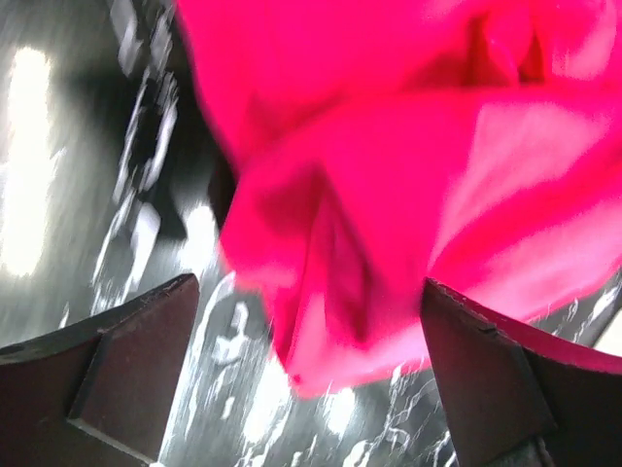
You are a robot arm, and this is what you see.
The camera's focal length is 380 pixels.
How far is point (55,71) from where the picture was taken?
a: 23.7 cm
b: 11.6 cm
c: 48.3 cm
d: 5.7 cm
b
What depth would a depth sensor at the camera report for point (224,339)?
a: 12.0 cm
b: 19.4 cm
b
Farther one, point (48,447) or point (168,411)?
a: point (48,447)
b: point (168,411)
b
